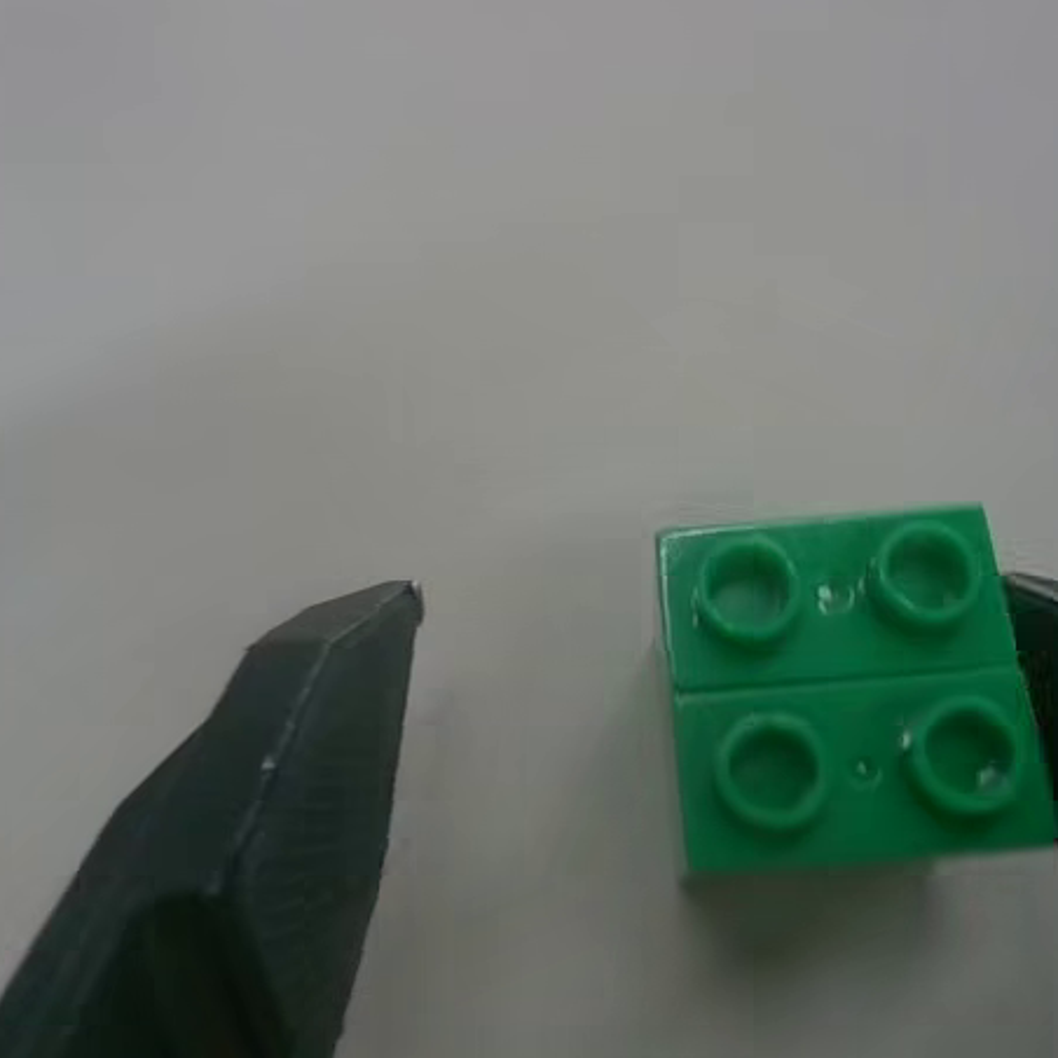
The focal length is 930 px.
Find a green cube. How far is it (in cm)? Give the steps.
Position in the image: (850, 708)
Opposite edges: (671, 706), (1019, 673)
Size in the image = √((1019 - 671)² + (706 - 673)²) = 350 px
Real size ≈ 3.0 cm
Distance from the camera = focal length · real size / size in the image = 930 · 3.0 / 350 = 8.0 cm
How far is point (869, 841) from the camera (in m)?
0.078
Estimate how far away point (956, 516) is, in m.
0.085
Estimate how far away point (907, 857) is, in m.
0.082
